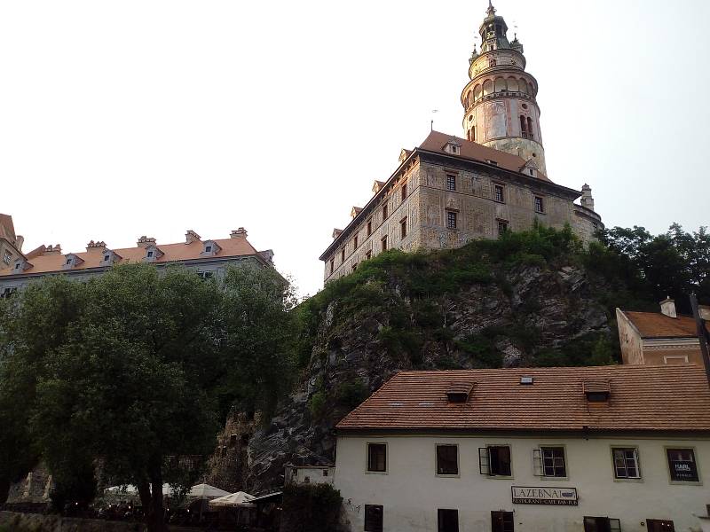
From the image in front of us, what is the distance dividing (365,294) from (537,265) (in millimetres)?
12565

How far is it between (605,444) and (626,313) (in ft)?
49.6

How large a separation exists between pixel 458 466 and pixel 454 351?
1348cm

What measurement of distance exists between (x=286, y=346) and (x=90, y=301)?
8.68 m

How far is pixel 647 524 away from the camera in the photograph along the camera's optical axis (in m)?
18.8

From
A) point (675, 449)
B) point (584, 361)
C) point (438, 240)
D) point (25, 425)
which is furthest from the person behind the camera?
point (438, 240)

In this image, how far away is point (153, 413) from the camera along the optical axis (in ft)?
67.8

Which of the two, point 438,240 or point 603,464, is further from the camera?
point 438,240

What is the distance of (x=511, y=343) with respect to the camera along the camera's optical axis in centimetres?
3497

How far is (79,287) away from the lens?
25.5m

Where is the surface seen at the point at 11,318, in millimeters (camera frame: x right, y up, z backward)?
(-15318, -2352, -25984)

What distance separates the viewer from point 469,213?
44.9m

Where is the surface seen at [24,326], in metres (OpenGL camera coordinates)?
(-14.14, -2.60, -24.95)

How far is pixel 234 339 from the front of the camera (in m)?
24.9

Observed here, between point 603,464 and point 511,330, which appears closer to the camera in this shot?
point 603,464

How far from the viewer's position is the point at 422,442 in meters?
22.1

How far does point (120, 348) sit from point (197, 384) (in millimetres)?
3746

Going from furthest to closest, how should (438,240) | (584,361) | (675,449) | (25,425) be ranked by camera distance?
1. (438,240)
2. (584,361)
3. (25,425)
4. (675,449)

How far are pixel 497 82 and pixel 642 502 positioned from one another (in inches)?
2013

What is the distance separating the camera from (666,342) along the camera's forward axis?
29.8 meters

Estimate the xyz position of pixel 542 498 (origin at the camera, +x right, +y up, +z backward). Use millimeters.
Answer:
(6460, -8018, -20078)

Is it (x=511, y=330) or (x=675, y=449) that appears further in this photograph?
(x=511, y=330)

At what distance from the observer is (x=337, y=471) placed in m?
22.8
